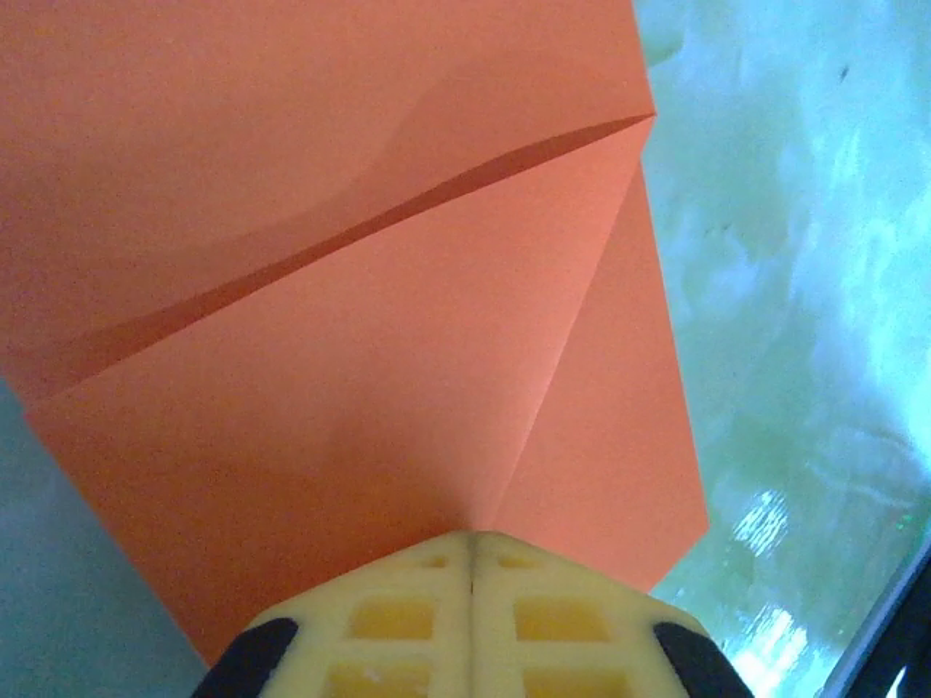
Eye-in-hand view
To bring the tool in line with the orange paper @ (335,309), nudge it left.
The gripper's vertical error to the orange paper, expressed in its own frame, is 4 cm up.
